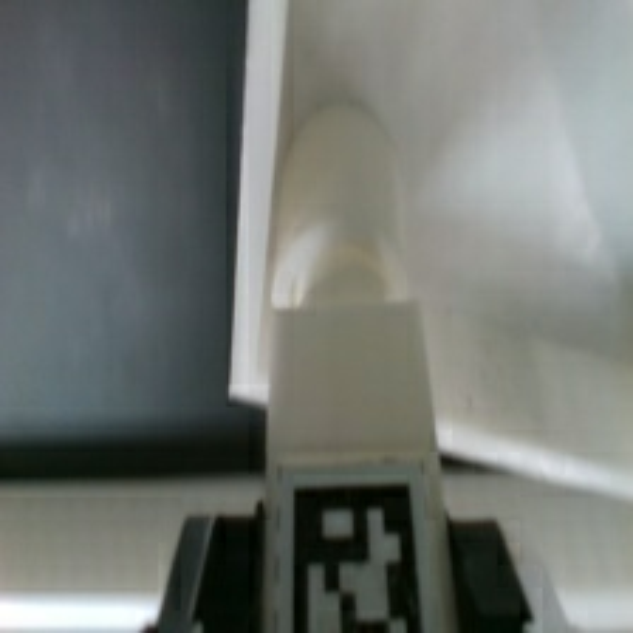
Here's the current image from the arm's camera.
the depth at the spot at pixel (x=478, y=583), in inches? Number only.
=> 2.7
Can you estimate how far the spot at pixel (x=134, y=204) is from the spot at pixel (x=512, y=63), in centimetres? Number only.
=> 10.7
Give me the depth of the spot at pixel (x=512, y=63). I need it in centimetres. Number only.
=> 11.0
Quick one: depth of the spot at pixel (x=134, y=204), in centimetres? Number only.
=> 13.5
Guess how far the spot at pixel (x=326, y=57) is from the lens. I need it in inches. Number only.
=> 3.9
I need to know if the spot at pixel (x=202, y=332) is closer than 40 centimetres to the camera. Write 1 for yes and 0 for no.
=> 1
